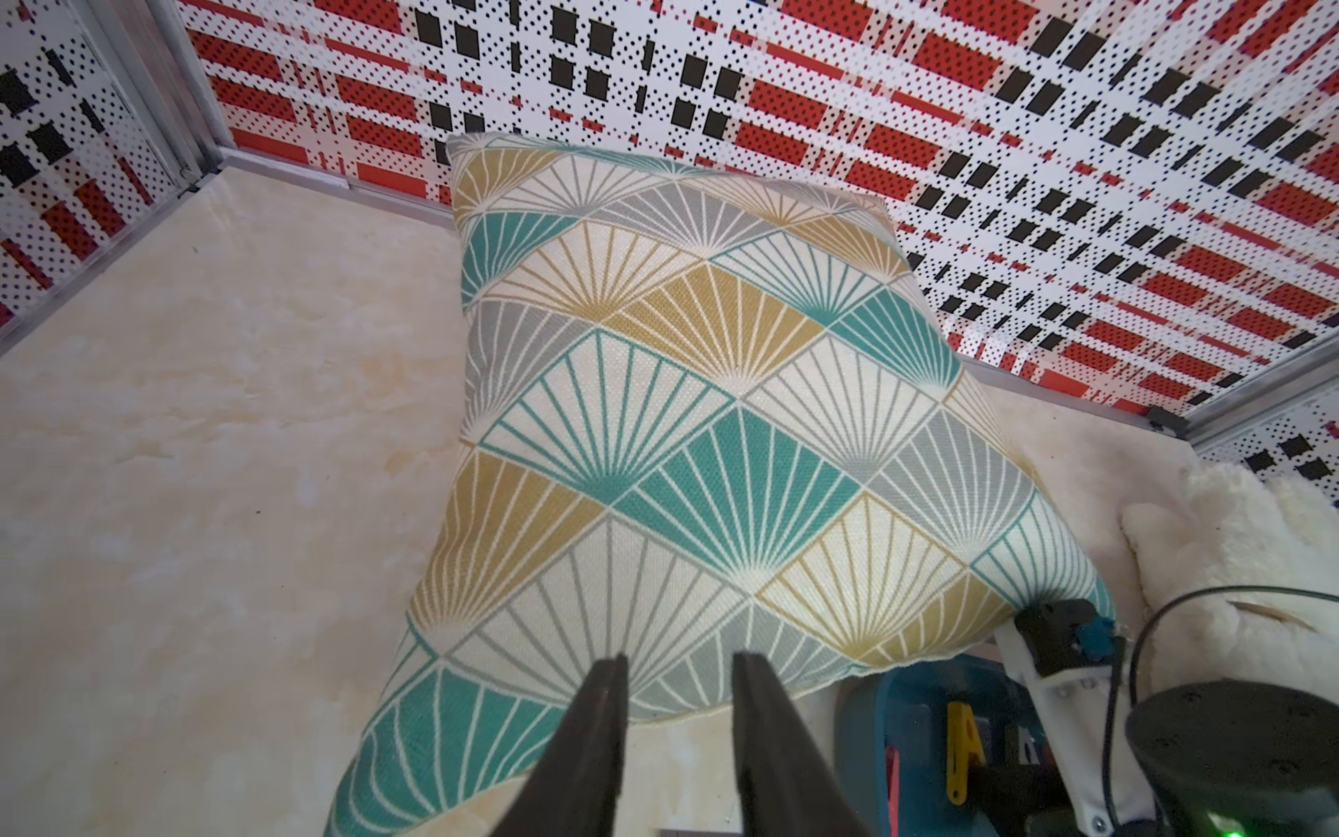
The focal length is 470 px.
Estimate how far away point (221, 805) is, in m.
0.223
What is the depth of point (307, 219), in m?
0.421
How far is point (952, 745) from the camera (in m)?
0.319
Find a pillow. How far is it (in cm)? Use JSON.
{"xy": [688, 400], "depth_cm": 21.4}
